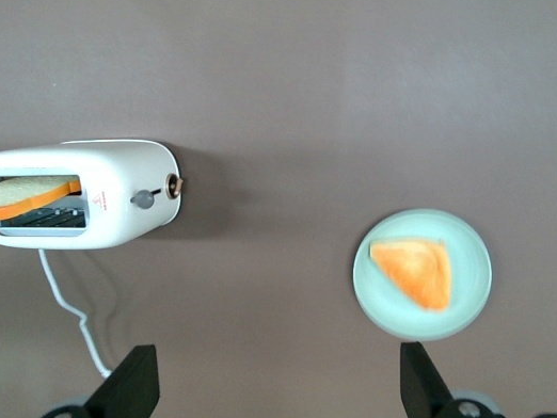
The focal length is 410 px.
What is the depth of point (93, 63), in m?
0.64
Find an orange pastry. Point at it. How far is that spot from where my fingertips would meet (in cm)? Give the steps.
Where the fingertips would meet: at (283, 339), depth ≈ 15.5 cm
Orange pastry: at (416, 263), depth ≈ 58.5 cm
Ahead = object depth - fingertip depth = 58.5 - 15.5 = 43.0 cm
Right of the fingertips ≈ 16.3 cm
Down from the fingertips ≈ 4.0 cm
Distance = √(ahead² + right² + down²) = √(43.0² + 16.3² + 4.0²) = 46.2 cm
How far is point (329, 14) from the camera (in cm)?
57.5
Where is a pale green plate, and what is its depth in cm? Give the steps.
Pixel: (395, 314)
Opposite edges: (353, 275), (491, 275)
Size in pixels = 491 - 353 = 138 px
True size ≈ 20.0 cm
Distance from the camera = focal length · true size / size in pixels = 410 · 20.0 / 138 = 59.4 cm
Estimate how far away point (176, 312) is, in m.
0.70
